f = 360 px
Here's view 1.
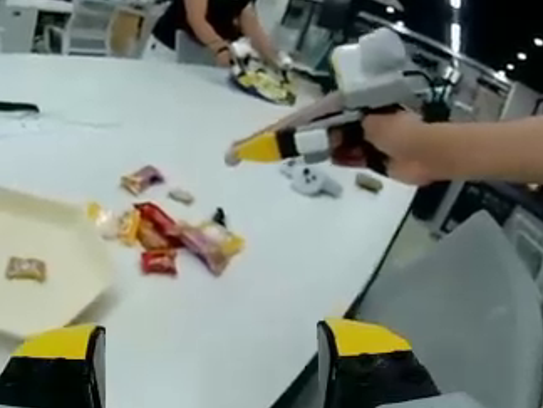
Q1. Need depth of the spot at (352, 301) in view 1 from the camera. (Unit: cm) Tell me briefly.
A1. Close to 49.3 cm.

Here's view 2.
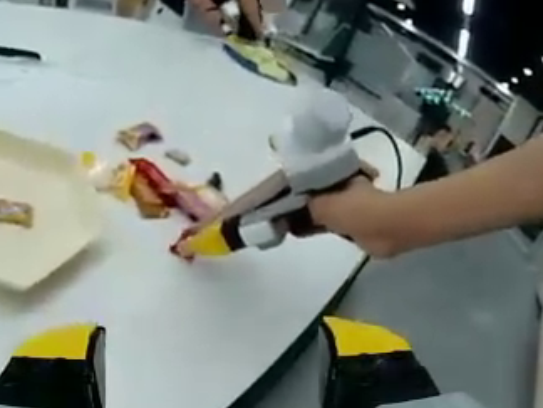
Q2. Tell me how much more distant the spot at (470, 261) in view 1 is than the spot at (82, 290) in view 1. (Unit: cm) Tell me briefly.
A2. Around 6.1 cm, I think.

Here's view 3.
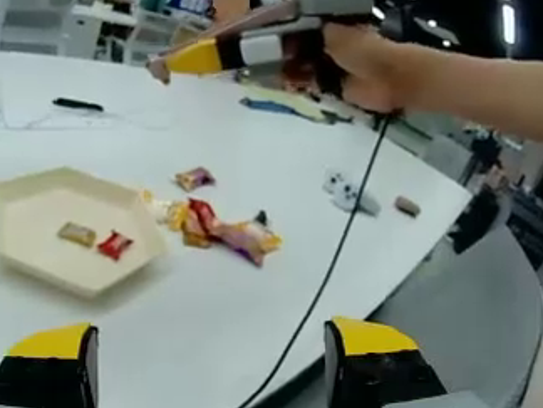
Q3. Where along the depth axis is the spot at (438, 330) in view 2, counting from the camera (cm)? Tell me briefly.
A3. It's roughly 30.8 cm from the lens.

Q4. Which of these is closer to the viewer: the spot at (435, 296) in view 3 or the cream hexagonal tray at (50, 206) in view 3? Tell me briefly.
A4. The cream hexagonal tray at (50, 206) in view 3, I think.

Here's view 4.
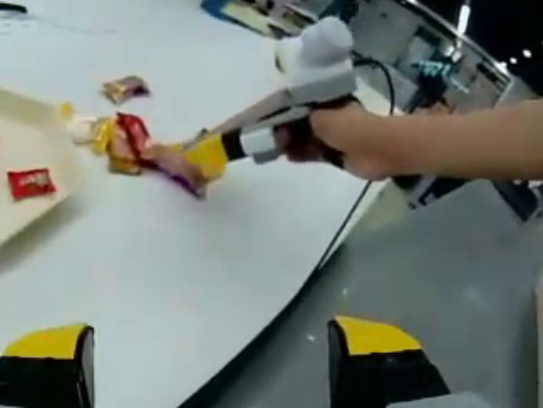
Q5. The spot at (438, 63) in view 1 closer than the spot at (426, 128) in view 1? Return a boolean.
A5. false

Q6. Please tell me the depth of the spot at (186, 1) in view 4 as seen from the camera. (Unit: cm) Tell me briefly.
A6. The depth is 119.2 cm.

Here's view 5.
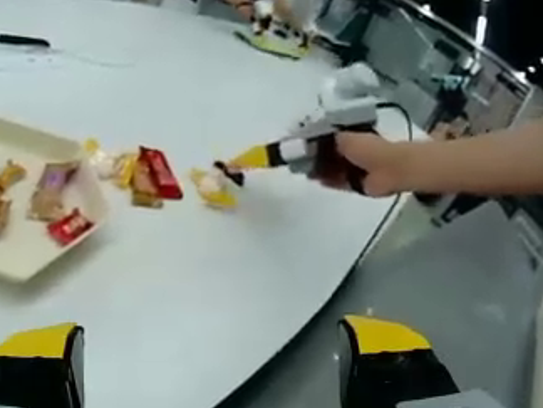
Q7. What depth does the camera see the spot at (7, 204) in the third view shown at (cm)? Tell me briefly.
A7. Its depth is about 33.9 cm.

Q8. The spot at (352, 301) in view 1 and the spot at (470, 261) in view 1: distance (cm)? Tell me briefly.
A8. Around 18.0 cm.

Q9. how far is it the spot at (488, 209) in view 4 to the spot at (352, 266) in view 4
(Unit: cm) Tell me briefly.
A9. roughly 18.4 cm

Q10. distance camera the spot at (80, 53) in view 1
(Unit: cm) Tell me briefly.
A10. About 251.2 cm from the camera.

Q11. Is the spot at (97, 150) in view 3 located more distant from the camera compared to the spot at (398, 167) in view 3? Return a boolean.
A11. false

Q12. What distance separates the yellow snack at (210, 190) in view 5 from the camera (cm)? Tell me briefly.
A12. Somewhere near 45.9 cm.

